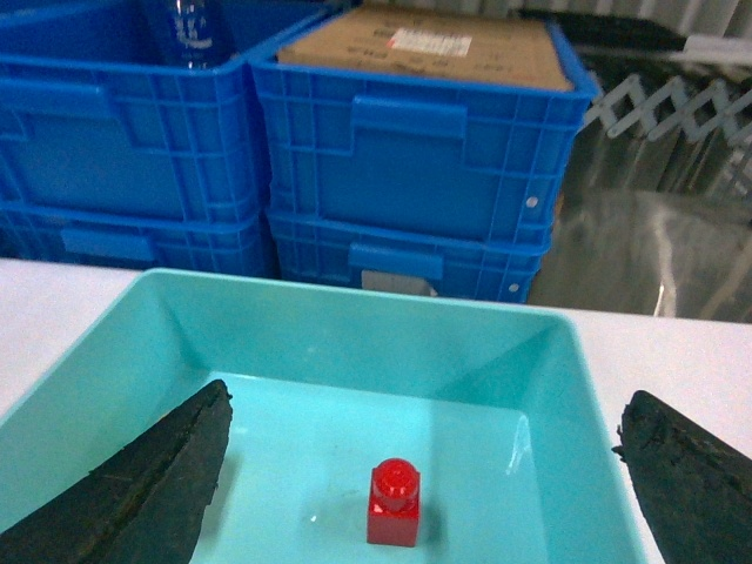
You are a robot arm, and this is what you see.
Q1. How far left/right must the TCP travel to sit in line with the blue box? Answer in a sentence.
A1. Lining my fingers up with the blue box takes a sideways move of 45 millimeters left.

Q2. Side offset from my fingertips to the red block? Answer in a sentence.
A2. The lateral offset of the red block from the gripper fingertips is 4 millimeters left.

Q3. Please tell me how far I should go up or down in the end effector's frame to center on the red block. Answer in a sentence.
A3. According to the wrist camera, the red block sits relative to the claw's center line at 172 millimeters down.

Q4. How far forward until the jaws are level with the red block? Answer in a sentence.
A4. Moving straight along its axis, the tool tip reaches the level of the red block after 97 millimeters.

